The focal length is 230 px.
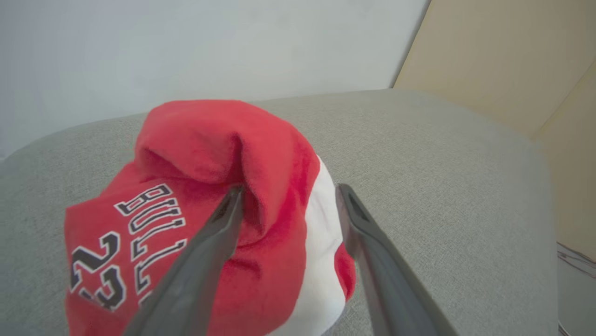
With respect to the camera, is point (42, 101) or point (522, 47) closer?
point (42, 101)

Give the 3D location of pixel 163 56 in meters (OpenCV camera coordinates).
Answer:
(-0.230, -0.195, 0.391)

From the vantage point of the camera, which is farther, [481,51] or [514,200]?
[481,51]

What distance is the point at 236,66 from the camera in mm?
487

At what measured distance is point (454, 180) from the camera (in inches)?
12.15

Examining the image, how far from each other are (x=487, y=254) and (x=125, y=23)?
55.4cm

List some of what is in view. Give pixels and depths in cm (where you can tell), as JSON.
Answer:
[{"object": "red jersey", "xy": [223, 153]}, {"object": "seat", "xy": [442, 186], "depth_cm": 29.3}]

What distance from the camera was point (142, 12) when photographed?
1.096ft

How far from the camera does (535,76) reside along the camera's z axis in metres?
0.566

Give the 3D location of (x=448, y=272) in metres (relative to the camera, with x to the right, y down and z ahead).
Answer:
(0.136, 0.093, 0.197)

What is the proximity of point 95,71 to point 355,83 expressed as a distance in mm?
678

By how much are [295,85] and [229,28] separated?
22.7 cm

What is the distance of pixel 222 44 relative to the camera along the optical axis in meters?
0.443

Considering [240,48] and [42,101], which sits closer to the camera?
[42,101]

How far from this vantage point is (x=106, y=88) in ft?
1.191

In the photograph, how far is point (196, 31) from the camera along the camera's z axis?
1.309 feet

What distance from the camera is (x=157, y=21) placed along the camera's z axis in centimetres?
35.3

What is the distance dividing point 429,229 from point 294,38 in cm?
49.4
